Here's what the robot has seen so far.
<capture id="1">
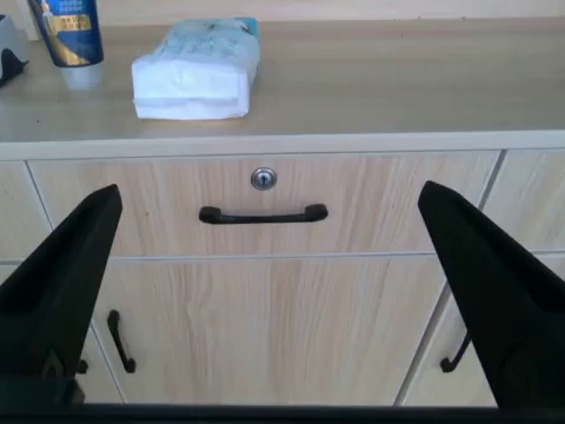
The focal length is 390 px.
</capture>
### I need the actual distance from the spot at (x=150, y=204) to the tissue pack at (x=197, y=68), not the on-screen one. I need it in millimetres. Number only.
110

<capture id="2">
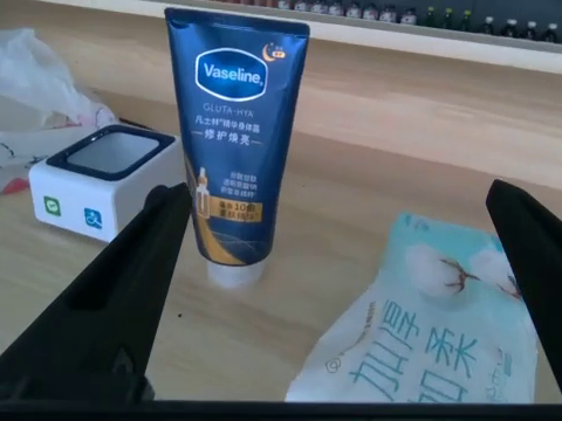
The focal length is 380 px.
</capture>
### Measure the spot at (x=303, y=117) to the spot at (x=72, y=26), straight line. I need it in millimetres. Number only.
459

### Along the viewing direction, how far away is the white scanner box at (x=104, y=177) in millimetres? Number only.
311

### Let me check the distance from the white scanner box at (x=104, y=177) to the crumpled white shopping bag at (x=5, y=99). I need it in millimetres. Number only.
344

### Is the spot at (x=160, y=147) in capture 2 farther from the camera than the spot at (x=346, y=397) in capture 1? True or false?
False

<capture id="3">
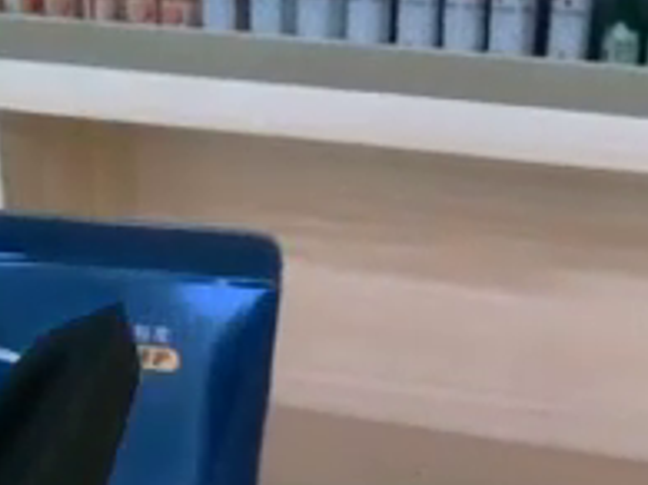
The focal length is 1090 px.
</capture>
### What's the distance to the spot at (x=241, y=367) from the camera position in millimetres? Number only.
151

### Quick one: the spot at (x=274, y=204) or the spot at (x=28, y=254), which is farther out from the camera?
spot at (x=274, y=204)

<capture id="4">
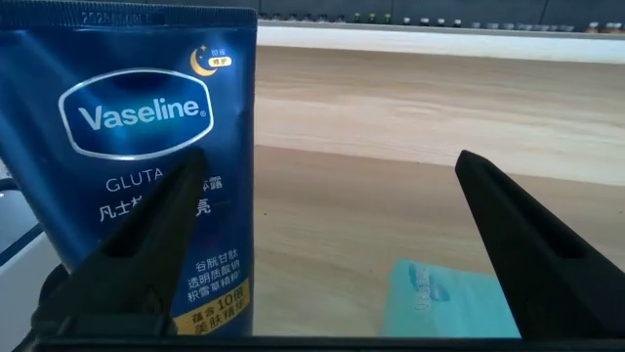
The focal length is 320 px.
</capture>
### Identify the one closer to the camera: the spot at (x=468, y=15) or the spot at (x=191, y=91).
spot at (x=191, y=91)

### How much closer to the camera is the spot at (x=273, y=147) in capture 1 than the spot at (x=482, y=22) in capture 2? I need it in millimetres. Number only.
1336

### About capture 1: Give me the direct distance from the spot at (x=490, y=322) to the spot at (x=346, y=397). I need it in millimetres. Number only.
543

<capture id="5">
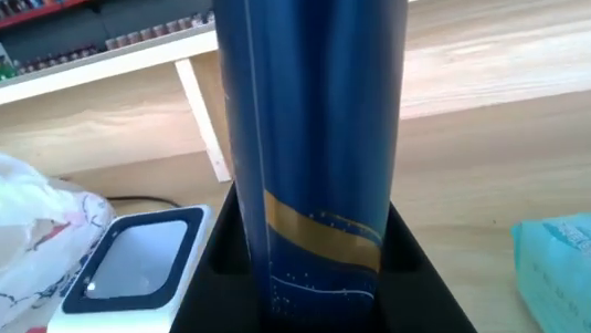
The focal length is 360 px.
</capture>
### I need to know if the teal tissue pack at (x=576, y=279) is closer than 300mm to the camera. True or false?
True

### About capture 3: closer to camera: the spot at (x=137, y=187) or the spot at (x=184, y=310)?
spot at (x=184, y=310)

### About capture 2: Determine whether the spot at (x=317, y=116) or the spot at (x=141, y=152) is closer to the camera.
spot at (x=141, y=152)

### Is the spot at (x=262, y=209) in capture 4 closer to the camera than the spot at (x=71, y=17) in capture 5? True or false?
True

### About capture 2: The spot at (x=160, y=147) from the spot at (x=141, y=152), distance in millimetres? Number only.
18

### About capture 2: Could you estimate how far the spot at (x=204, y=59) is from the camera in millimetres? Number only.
184

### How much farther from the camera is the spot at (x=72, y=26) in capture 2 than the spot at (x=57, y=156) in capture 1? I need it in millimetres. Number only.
430

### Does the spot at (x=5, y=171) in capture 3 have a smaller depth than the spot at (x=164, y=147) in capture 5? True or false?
True

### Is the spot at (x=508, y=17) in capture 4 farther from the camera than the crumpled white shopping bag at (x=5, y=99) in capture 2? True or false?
True

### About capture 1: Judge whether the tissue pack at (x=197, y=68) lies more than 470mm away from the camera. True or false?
False

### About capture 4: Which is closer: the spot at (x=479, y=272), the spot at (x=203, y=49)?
spot at (x=203, y=49)

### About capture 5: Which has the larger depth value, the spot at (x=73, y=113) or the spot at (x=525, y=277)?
spot at (x=73, y=113)

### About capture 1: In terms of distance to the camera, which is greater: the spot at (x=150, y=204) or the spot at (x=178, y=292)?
spot at (x=178, y=292)

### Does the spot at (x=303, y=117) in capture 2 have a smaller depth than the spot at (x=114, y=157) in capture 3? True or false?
False

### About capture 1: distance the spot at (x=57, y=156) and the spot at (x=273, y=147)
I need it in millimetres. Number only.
158

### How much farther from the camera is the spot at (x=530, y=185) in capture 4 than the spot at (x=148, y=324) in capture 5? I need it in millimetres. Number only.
199

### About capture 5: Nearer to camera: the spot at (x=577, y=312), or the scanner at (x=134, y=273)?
spot at (x=577, y=312)

